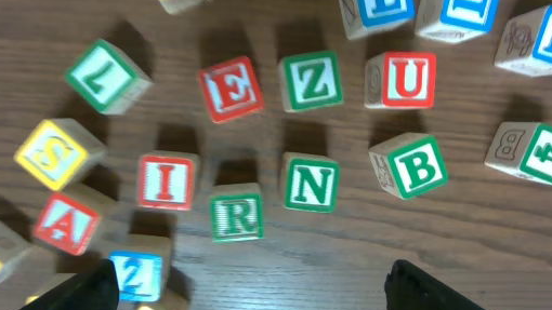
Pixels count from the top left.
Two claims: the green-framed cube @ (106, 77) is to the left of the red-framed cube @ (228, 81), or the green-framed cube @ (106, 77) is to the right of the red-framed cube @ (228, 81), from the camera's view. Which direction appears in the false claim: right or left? right
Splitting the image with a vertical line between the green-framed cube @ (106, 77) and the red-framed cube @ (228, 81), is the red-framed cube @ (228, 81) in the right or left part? right
